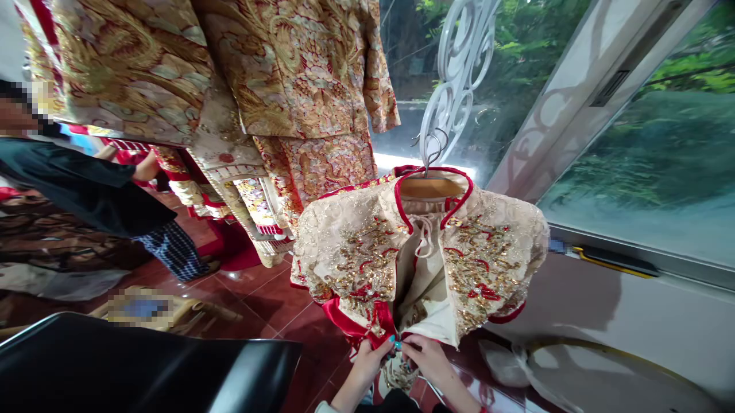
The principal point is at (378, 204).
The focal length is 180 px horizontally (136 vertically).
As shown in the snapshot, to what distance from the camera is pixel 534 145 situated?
0.501 meters

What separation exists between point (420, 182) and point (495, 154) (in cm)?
44.9

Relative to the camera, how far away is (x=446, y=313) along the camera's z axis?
0.366m

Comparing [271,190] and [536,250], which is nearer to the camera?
[536,250]

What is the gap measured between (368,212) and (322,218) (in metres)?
0.075

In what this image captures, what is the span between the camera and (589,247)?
605 millimetres

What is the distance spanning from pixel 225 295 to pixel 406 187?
72.04 inches

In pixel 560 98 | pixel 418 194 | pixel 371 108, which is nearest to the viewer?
pixel 418 194

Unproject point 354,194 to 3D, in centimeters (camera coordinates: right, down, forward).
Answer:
(-3.8, -2.2, 29.7)

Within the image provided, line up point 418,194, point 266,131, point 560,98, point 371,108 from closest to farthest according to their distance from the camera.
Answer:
point 418,194 → point 266,131 → point 560,98 → point 371,108

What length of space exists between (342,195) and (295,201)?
279 millimetres

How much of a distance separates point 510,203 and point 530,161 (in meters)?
0.356

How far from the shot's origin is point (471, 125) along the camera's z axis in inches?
22.09

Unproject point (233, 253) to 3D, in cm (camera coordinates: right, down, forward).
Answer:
(-131.2, 59.1, 166.9)

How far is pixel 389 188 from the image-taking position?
27.3 centimetres

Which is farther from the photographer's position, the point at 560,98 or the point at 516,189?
the point at 516,189

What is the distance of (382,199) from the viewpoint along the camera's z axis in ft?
0.944

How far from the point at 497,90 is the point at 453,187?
2068 mm

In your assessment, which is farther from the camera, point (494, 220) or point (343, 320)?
point (343, 320)

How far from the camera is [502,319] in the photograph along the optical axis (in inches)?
18.38

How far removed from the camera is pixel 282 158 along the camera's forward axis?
0.436m

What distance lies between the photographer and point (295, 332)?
1.176m

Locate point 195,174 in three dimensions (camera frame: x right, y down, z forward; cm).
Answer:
(-54.0, -11.8, 54.6)
